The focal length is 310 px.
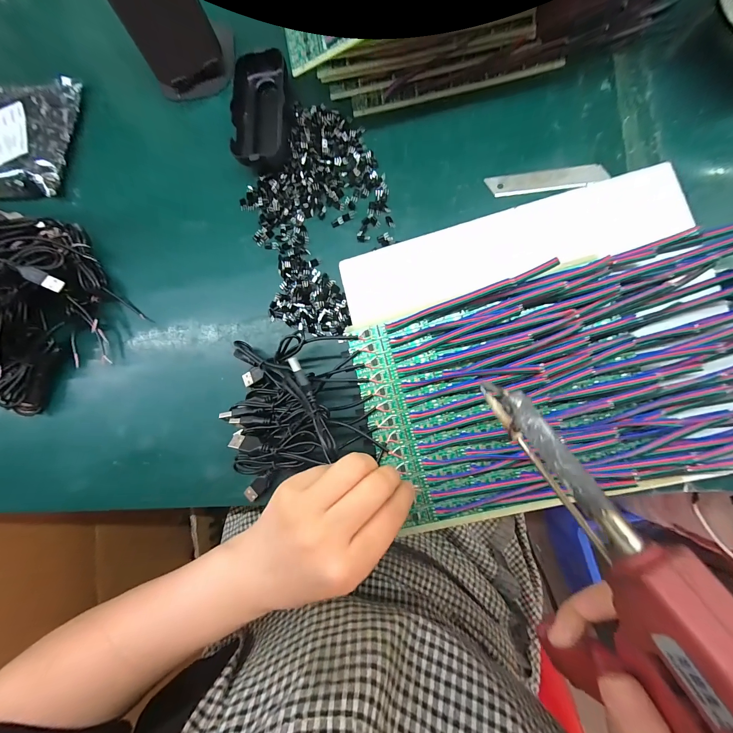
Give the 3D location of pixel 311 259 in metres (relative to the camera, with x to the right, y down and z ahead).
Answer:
(-0.054, -0.103, 0.300)

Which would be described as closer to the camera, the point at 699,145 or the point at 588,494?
the point at 588,494

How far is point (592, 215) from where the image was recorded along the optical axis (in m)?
0.23

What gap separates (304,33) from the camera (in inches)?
9.75

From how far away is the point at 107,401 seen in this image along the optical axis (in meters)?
0.33

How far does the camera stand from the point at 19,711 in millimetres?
187

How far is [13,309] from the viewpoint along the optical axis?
0.31 m

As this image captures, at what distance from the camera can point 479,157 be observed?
292 millimetres

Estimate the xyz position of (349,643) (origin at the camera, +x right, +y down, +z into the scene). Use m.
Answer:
(-0.010, 0.158, 0.178)

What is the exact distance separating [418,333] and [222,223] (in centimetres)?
23.9

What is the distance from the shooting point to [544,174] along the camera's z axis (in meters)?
0.28

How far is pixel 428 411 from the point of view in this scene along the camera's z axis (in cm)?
23.9

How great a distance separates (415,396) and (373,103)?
292 mm

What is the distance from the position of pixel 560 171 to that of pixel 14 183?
56.8cm

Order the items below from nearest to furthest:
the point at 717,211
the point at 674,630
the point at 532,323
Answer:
1. the point at 674,630
2. the point at 532,323
3. the point at 717,211

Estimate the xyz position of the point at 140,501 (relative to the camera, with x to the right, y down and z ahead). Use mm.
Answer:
(-223, 133, 307)

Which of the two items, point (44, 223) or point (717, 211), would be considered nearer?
point (717, 211)

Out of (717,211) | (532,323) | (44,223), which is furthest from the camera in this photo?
(44,223)

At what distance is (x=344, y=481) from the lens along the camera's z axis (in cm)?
18.0

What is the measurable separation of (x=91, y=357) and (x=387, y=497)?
35.3 centimetres

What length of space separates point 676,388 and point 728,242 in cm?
10.8

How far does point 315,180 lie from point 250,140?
8.2 centimetres

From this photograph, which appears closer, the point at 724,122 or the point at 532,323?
the point at 532,323
